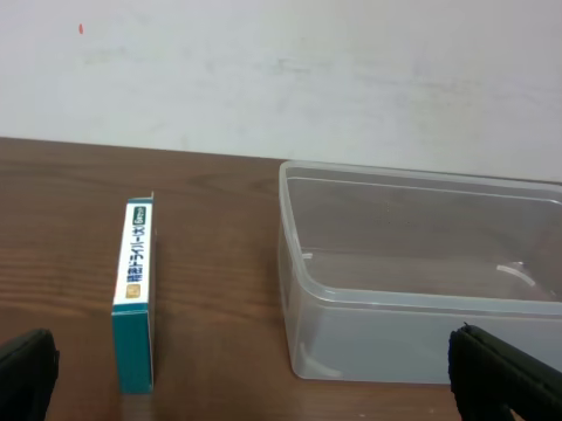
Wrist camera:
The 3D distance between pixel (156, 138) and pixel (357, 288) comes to 0.38 meters.
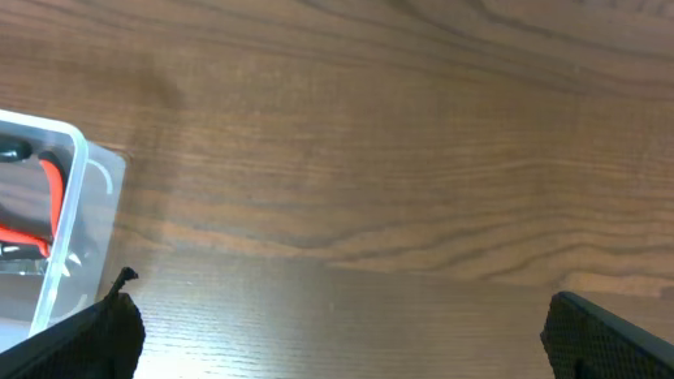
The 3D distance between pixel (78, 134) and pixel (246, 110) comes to 0.15 meters.
